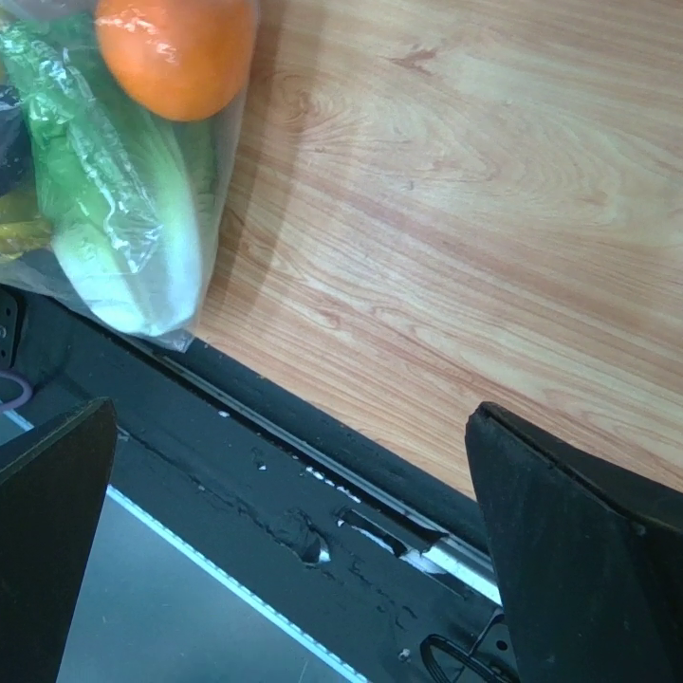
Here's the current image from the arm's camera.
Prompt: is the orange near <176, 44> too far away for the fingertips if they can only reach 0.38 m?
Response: no

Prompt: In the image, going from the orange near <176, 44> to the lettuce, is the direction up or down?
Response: down

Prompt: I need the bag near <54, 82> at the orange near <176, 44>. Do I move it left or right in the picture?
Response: right

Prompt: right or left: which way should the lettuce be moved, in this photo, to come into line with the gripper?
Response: right

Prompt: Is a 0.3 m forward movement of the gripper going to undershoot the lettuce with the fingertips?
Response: no

